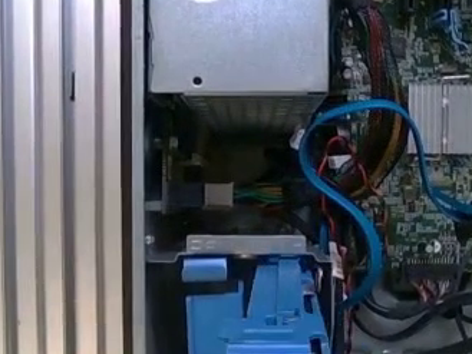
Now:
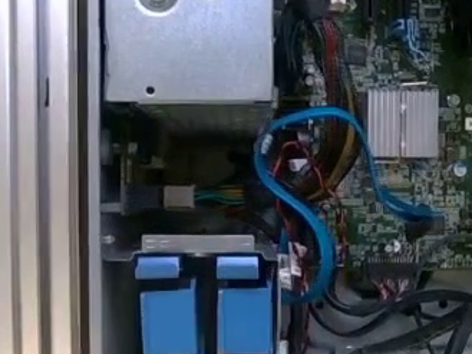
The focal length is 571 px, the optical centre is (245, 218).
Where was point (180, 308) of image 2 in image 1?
[227, 313]
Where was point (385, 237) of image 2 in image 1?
[425, 237]
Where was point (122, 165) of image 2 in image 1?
[164, 161]
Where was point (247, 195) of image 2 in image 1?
[286, 193]
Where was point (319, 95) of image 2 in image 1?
[356, 89]
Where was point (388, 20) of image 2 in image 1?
[428, 11]
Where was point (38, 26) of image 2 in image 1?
[63, 18]
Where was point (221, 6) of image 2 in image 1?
out of view
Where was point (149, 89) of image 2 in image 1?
[197, 80]
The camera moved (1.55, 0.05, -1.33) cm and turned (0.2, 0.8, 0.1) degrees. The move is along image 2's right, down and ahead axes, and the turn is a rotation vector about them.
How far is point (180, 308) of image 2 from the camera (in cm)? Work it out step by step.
In image 1: (227, 313)
Lens distortion: small
With the camera's turn undone = (227, 313) rotated by (-0.2, -0.8, -0.1) degrees = (219, 315)
Parallax in x = 219 − 180 = 39 px
Pixels from centre = 219 − 245 = -26 px
Depth = (focal length × move right − pixels from centre × move ahead) ÷ parallax = (571 × 1.55 − (-26) × (-1.33)) ÷ 39 = (885.05 − 34.58) ÷ 39 = 850.47 ÷ 39 = 21.8 cm
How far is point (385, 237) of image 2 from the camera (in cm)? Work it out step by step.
In image 1: (425, 237)
Lens distortion: small
With the camera's turn undone = (425, 237) rotated by (-0.2, -0.8, -0.1) degrees = (416, 239)
Parallax in x = 416 − 385 = 31 px
Pixels from centre = 416 − 245 = 171 px
Depth = (focal length × move right − pixels from centre × move ahead) ÷ parallax = (571 × 1.55 − 171 × (-1.33)) ÷ 31 = (885.05 − (-227.43)) ÷ 31 = 1112.48 ÷ 31 = 35.9 cm
